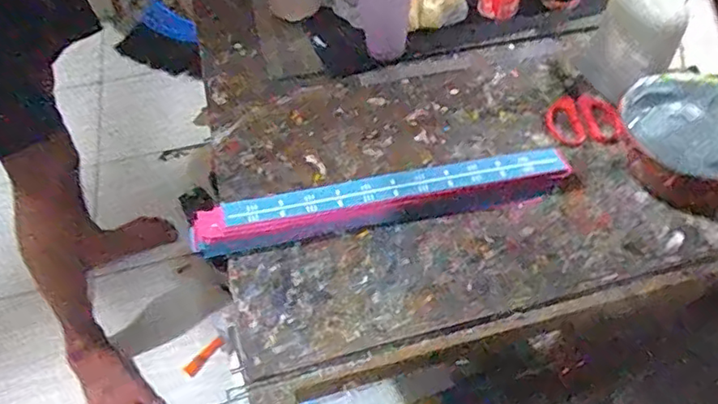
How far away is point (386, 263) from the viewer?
2.081ft

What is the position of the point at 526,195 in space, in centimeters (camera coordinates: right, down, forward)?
(19.6, -0.7, 68.1)

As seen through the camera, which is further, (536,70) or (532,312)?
(536,70)

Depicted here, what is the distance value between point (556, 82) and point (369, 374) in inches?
19.70

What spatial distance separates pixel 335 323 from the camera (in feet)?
1.930

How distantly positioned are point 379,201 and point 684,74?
40.4 cm

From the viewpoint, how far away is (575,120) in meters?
0.773

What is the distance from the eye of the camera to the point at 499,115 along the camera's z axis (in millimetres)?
788

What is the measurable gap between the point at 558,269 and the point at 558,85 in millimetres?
311

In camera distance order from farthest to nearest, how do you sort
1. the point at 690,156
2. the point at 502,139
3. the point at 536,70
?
the point at 536,70 → the point at 502,139 → the point at 690,156

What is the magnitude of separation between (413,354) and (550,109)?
1.327ft

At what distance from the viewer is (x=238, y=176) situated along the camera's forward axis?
2.389 ft

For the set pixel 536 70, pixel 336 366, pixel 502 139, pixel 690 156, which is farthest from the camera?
pixel 536 70

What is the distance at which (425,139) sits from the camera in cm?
76.8

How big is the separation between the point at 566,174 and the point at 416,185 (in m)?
0.183

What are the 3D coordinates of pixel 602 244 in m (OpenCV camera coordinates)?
(0.270, 0.047, 0.642)

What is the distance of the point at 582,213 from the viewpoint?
0.668 metres

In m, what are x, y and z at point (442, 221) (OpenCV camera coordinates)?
(0.095, 0.023, 0.668)

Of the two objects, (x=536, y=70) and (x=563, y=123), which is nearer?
(x=563, y=123)

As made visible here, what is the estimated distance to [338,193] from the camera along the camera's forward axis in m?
0.656

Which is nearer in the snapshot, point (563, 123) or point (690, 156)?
point (690, 156)

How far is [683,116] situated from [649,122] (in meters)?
0.041

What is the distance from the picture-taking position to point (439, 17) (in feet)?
3.010
